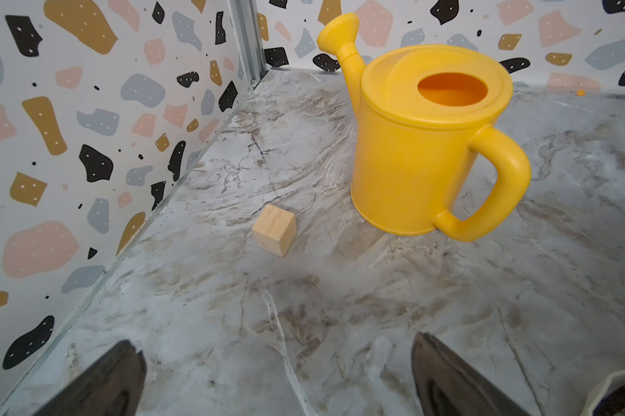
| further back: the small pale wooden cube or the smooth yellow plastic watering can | small pale wooden cube |
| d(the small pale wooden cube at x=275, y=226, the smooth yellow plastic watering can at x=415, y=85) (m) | 0.149 |
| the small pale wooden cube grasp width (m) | 0.037 |
